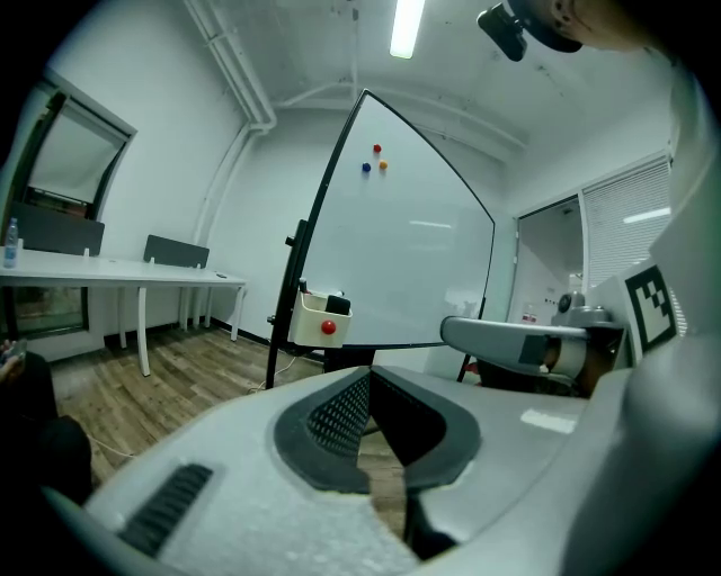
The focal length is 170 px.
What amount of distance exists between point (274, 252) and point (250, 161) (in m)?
1.382

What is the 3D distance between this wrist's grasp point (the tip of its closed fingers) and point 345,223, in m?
0.416

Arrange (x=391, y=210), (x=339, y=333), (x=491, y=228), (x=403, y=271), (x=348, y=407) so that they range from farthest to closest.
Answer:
(x=491, y=228), (x=403, y=271), (x=391, y=210), (x=339, y=333), (x=348, y=407)

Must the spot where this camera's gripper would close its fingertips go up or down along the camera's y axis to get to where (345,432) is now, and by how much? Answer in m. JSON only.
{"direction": "down", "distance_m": 0.025}

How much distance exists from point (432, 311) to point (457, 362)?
139.7 centimetres

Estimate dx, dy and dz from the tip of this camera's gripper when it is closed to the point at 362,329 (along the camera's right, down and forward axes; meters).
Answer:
(-0.015, 0.086, 0.417)

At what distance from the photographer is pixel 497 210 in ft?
6.176

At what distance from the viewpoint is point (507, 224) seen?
1.722 m

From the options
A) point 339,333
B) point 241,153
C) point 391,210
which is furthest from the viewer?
point 241,153

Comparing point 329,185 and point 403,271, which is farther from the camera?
point 403,271

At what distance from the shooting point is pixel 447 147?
1.899 meters

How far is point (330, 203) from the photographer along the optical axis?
42.5cm

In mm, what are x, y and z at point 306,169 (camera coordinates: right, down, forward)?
(-722, -1464, 1838)

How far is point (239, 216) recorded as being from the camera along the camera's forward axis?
177.8 centimetres

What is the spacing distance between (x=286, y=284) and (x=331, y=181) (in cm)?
29.8

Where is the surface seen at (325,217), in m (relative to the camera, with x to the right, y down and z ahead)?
(-0.103, -0.178, 0.423)

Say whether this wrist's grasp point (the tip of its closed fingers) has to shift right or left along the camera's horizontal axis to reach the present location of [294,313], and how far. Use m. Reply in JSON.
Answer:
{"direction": "left", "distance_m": 0.175}

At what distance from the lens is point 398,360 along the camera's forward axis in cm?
195.7

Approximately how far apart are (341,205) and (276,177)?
81.60 inches

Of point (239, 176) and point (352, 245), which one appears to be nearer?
point (352, 245)

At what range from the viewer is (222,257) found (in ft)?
5.840

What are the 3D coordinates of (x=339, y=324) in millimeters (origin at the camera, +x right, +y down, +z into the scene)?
(-55, 88, 369)

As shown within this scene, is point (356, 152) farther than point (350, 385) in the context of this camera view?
Yes

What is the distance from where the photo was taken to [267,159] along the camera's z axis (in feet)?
5.815

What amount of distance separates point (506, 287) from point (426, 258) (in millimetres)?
1816

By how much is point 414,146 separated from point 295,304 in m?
0.719

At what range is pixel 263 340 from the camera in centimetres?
190.6
